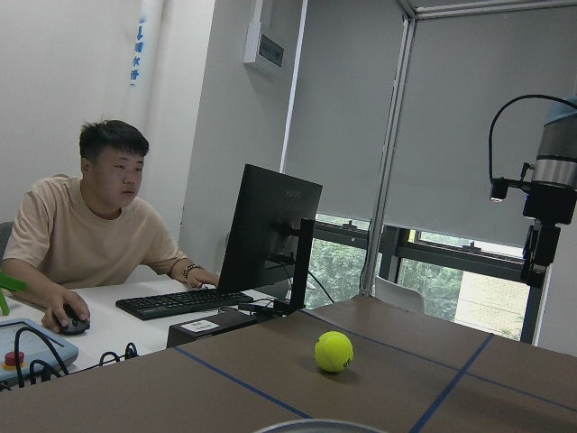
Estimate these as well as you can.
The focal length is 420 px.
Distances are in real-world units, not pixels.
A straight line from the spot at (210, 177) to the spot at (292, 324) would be one hundred sixty-three centimetres long.
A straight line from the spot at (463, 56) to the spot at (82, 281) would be two hundred twenty-eight centimetres long.
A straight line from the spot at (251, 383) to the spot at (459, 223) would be two hundred five centimetres long.
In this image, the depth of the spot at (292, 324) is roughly ninety-five centimetres.
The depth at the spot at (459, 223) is two hundred thirty-nine centimetres.
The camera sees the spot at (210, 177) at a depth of two hundred forty-four centimetres.
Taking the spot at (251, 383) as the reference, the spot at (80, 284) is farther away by seventy-four centimetres.
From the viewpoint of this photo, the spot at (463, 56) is two hundred forty centimetres away.
